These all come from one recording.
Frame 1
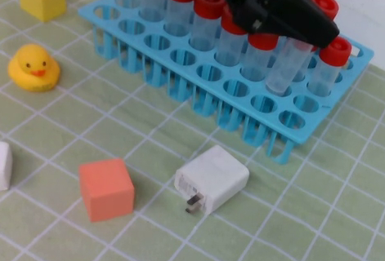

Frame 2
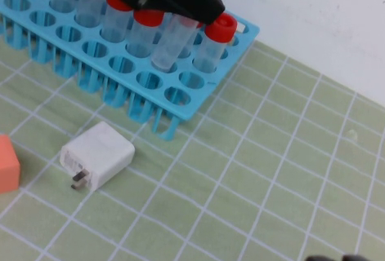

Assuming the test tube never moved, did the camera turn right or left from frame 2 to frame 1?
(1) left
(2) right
1
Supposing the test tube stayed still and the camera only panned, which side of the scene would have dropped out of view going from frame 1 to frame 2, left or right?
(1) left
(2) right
1
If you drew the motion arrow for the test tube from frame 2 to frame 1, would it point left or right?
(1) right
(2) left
1
